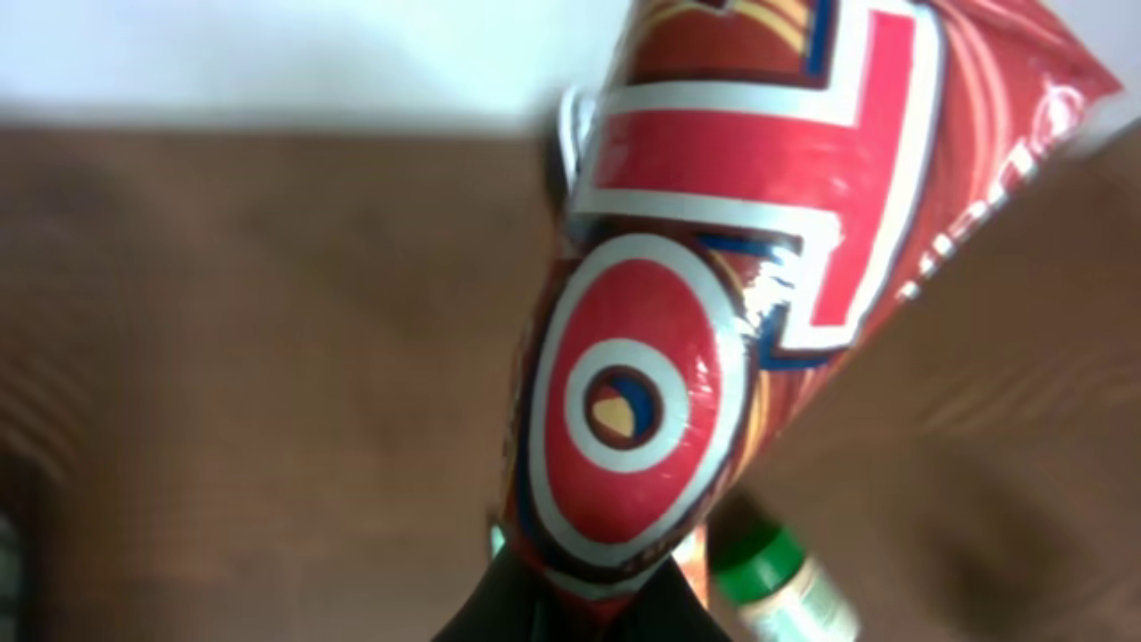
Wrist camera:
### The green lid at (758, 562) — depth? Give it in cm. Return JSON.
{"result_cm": 39.4}

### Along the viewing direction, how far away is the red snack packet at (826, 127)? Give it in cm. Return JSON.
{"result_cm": 5.7}

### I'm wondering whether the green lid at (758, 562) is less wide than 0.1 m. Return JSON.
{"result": true}

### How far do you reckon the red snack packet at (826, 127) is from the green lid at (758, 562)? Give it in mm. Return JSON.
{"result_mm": 397}

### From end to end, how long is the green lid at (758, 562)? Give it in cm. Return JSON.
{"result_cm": 6.3}

